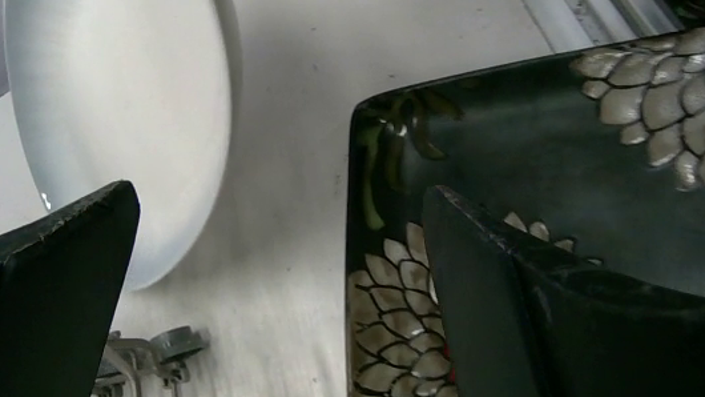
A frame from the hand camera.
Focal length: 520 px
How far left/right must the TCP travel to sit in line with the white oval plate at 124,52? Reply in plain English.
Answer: Relative to the jaws, the side-to-side position of the white oval plate at 124,52 is 90 mm to the left.
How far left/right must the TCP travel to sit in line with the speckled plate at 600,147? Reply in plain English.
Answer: Relative to the jaws, the side-to-side position of the speckled plate at 600,147 is 150 mm to the right.
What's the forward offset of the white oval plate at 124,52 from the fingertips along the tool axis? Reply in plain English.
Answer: The gripper's remaining advance to be level with the white oval plate at 124,52 is 136 mm.
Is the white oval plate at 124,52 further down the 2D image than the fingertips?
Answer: No.
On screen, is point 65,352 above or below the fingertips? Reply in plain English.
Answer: Point 65,352 appears below the fingertips in the picture.
